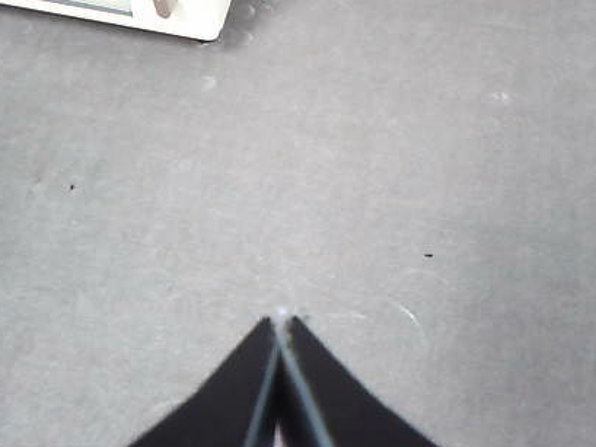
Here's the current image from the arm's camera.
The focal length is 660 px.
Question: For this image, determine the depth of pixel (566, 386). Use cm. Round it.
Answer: Estimated at 40 cm.

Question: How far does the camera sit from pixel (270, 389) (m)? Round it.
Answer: Around 0.10 m.

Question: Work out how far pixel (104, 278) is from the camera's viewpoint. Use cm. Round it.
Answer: About 42 cm.

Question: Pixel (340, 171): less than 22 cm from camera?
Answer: no

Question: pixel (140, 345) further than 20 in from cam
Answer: no

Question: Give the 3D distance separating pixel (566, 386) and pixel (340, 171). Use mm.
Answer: Estimated: 198 mm.

